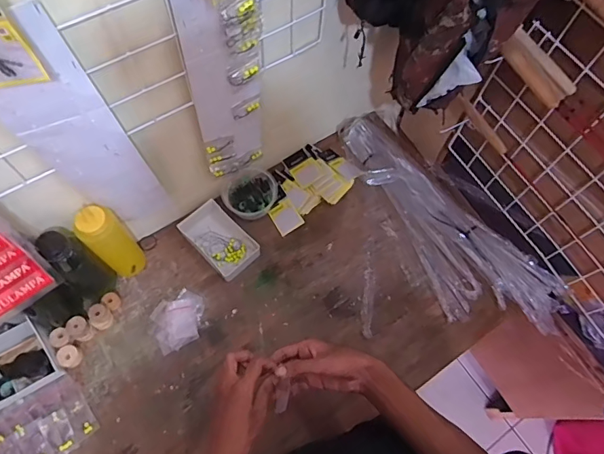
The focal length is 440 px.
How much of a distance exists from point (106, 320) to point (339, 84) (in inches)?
22.90

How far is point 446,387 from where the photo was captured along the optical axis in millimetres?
1466

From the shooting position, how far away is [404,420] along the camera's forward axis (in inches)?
22.03

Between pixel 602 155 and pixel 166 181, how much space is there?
64.8cm

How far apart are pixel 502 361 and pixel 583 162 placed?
64.5 centimetres

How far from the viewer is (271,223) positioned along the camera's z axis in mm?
833

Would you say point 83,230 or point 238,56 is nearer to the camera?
point 238,56

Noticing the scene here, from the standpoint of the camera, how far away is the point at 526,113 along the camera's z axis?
2.354 ft

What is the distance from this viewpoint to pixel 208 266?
798mm

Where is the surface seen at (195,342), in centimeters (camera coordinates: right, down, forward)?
(-18.3, 19.8, 75.2)

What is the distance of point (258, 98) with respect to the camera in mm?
665

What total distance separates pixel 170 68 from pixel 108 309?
1.397 ft

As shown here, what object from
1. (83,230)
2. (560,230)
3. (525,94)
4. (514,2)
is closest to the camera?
(514,2)

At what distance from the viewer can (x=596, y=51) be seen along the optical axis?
1.876 feet

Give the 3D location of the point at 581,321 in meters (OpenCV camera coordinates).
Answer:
(0.549, 0.186, 0.862)

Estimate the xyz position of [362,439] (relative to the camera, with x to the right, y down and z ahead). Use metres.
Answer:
(0.087, 0.308, 0.639)

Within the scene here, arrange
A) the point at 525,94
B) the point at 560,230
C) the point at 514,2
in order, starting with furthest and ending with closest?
the point at 560,230, the point at 525,94, the point at 514,2

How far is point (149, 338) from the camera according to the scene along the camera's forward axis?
751 millimetres

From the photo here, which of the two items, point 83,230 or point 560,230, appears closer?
point 83,230

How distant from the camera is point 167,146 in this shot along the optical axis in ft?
2.196

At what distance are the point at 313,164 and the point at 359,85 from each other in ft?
0.577

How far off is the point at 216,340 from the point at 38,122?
1.441 ft

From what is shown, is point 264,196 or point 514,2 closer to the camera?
point 514,2
